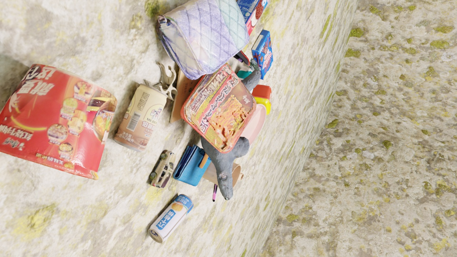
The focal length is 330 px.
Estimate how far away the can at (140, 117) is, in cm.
60.1
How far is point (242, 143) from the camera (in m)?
0.823
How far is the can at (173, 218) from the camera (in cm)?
87.0
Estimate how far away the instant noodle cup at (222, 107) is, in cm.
76.5
